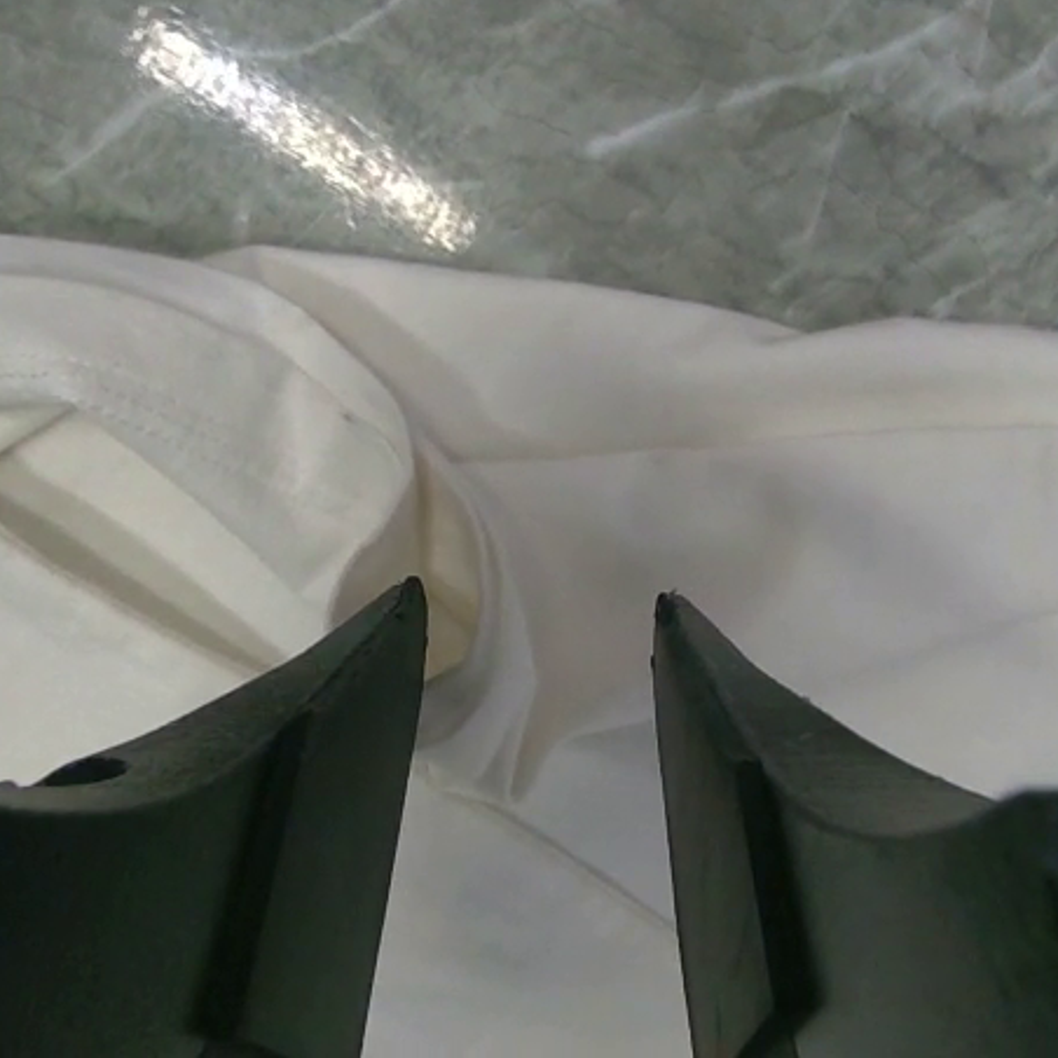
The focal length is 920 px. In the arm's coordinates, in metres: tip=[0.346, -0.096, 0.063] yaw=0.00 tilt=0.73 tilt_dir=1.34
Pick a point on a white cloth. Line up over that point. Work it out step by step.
White cloth: at (122, 473)
Going straight down, the gripper lands at: (505, 553)
Gap right in the picture ≈ -0.076 m
Gap up in the picture ≈ 0.016 m
Picture right, in the arm's axes = (cos(yaw), sin(yaw)) = (cos(0.00), sin(0.00)) = (1.000, 0.000)
Picture up, in the arm's axes = (-sin(yaw), cos(yaw)) = (0.000, 1.000)
Move = gap right × picture right + gap up × picture up = -0.076 × (1.000, 0.000) + 0.016 × (0.000, 1.000) = (-0.076, 0.016) m
New position = tip + move = (0.346, -0.096) + (-0.076, 0.016) = (0.270, -0.080) m
Distance to move = √((-0.076)² + 0.016²) = 0.078 m
Already lined up (within 0.02 m)? 0.078 ≥ 0.02, so no
